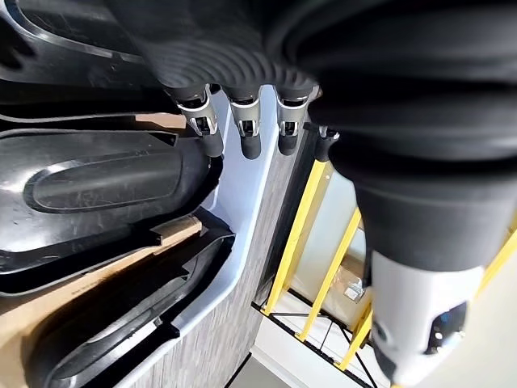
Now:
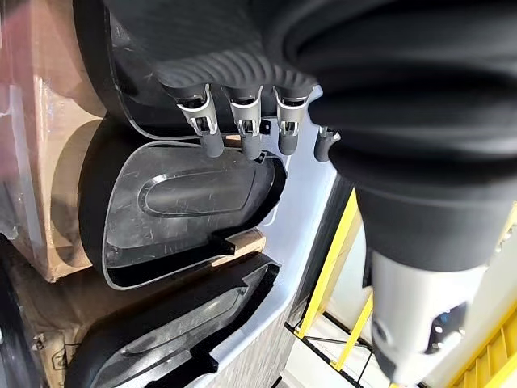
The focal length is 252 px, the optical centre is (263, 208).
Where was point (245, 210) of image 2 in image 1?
[178, 196]
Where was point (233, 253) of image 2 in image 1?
[159, 243]
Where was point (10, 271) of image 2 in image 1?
out of view
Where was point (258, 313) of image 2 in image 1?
[199, 301]
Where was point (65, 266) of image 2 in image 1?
out of view
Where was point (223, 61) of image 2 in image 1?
on the gripper
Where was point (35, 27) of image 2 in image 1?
out of view
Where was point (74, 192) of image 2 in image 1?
out of view
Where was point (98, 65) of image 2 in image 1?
out of view
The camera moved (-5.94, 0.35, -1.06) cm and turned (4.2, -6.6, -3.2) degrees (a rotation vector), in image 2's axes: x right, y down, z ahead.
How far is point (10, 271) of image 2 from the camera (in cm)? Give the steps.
In image 1: out of view, so can't triangulate
Depth ~ 24.8 cm
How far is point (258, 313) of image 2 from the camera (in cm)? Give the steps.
In image 1: (199, 301)
Lens distortion: small
Corrected for the turn = (199, 301) rotated by (-4.2, 6.6, 3.2) degrees = (222, 317)
Disparity in x = 222 - 258 = -36 px
Pixels from centre = 222 - 263 = -41 px
Depth = (focal length * move right - pixels from centre * move ahead) / disparity = (252 * (-5.94) - (-41) * (-1.06)) / (-36) = (-1496.88 - 43.46) / (-36) = -1540.34 / (-36) = 42.8 cm
